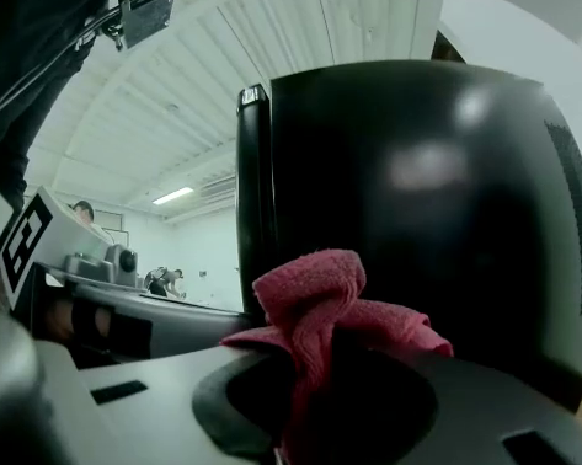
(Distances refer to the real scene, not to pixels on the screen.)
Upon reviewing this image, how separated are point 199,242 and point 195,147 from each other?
2.700m

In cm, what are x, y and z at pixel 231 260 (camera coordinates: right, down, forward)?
(-139.4, 64.0, 431.6)

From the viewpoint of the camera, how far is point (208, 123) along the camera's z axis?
2.273 metres

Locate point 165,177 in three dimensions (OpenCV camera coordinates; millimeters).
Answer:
(-2391, -1038, 3203)

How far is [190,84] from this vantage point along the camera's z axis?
161.5 cm

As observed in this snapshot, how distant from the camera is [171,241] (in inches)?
196.52

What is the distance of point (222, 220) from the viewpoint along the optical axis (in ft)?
14.891

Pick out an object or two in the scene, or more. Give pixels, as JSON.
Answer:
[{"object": "fridge", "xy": [416, 199]}]

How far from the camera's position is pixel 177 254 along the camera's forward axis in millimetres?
4938

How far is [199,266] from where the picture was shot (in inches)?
182.40

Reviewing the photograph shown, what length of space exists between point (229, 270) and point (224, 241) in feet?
2.258

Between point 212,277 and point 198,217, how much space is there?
1629mm

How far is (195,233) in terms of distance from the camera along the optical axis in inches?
188.80

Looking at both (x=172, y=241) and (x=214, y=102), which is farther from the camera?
(x=172, y=241)

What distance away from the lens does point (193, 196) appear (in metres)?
4.054

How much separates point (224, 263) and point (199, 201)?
1.597 metres
